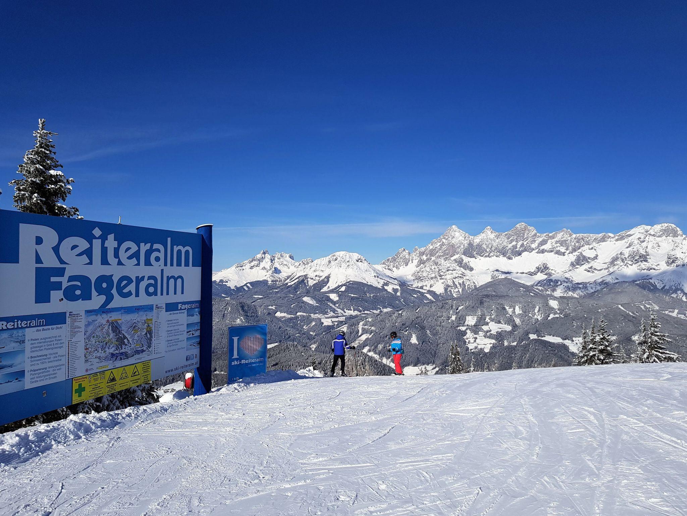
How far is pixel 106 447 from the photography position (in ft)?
18.3

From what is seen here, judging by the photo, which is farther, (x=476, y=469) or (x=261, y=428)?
(x=261, y=428)

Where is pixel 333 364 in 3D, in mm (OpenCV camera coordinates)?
(-361, 4017, 14172)

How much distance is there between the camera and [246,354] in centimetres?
1223

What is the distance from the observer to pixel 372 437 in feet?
19.6

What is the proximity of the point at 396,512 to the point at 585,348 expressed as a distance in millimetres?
33761

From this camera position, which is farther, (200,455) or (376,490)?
(200,455)

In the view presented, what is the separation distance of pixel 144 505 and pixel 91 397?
522 cm

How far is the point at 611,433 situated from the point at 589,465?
153 centimetres

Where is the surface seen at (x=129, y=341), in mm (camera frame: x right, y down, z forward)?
(-5033, 1954, 8844)

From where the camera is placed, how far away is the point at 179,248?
10.4 m

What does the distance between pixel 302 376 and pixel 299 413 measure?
644 centimetres

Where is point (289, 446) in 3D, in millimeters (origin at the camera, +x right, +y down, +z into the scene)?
(-800, 2803, 5582)

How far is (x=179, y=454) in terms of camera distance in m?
5.34

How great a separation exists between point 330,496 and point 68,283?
6.61m

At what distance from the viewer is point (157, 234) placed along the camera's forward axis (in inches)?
381

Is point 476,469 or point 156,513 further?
point 476,469

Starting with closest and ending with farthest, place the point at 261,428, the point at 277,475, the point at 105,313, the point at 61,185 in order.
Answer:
the point at 277,475
the point at 261,428
the point at 105,313
the point at 61,185

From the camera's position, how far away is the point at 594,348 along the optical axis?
98.8ft

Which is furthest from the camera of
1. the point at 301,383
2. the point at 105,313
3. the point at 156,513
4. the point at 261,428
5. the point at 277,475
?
the point at 301,383

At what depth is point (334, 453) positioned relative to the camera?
5285 millimetres

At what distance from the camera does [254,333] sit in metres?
12.5

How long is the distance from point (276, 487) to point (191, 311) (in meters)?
7.58
